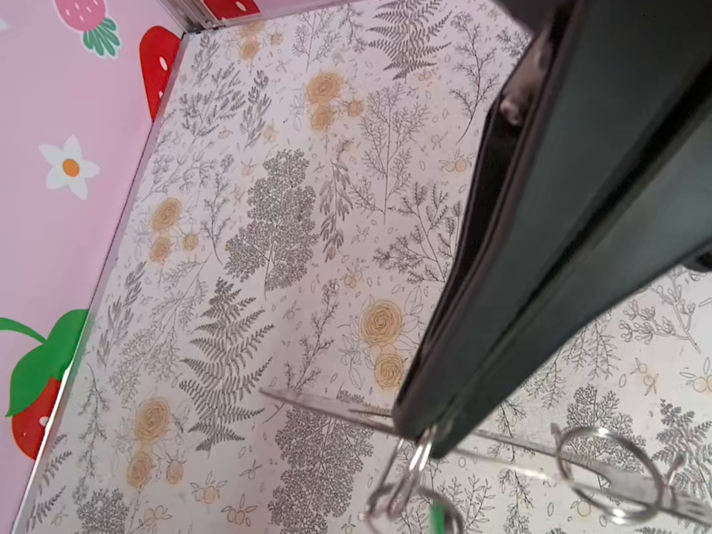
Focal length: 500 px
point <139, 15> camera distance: 28 in
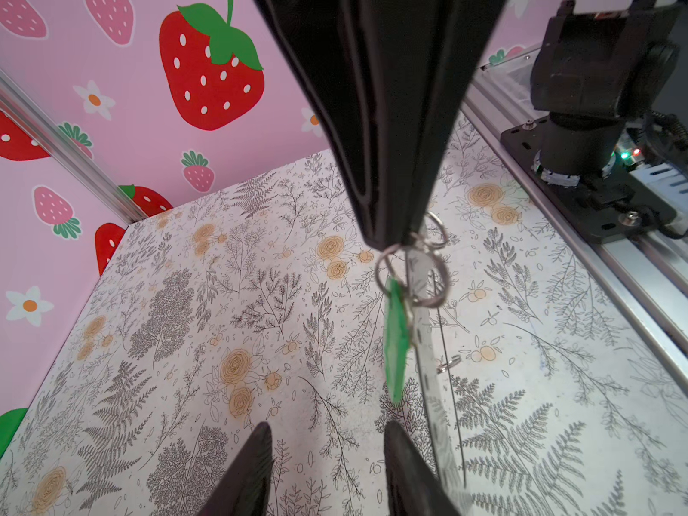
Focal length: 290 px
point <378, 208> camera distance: 3 in
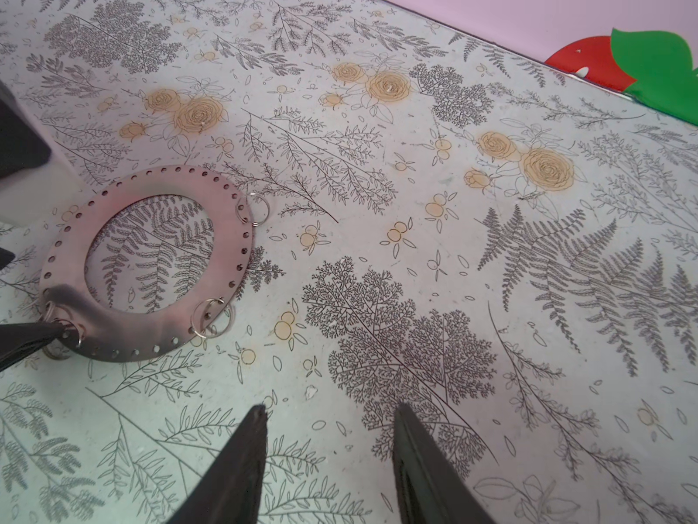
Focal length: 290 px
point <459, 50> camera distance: 12 in
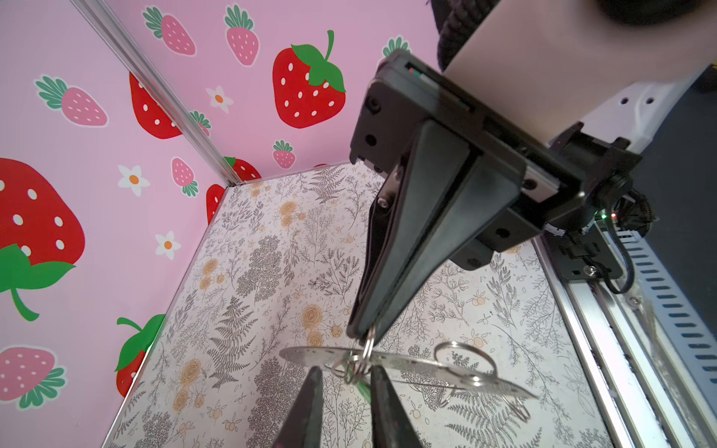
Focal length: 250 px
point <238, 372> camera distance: 17 in
